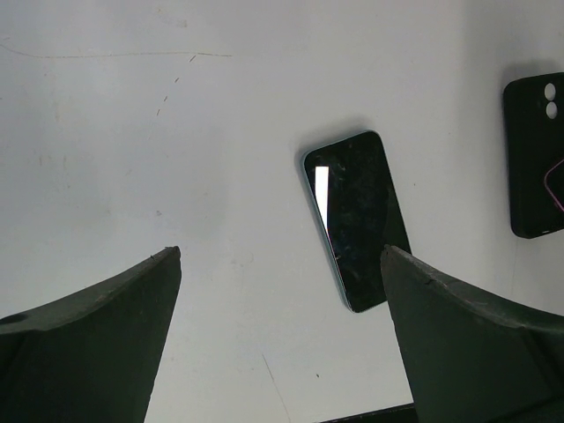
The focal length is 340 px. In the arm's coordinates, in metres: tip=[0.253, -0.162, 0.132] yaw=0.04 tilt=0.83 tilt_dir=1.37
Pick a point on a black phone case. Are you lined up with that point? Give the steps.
Black phone case: at (533, 136)
Spot straight below the gripper: (238, 221)
Offset right in the picture ≈ 0.278 m
Offset up in the picture ≈ 0.073 m
Picture right, in the arm's axes = (cos(yaw), sin(yaw)) = (cos(0.04), sin(0.04)) = (0.999, 0.040)
Picture up, in the arm's axes = (-sin(yaw), cos(yaw)) = (-0.040, 0.999)
Move = offset right * picture right + offset up * picture up = 0.278 * (0.999, 0.040) + 0.073 * (-0.040, 0.999) = (0.275, 0.084) m
New position = tip + move = (0.253, -0.162) + (0.275, 0.084) = (0.528, -0.078) m
Distance to move = sqrt(0.275^2 + 0.084^2) = 0.288 m
Lined up (within 0.02 m)? 0.288 >= 0.02, so no
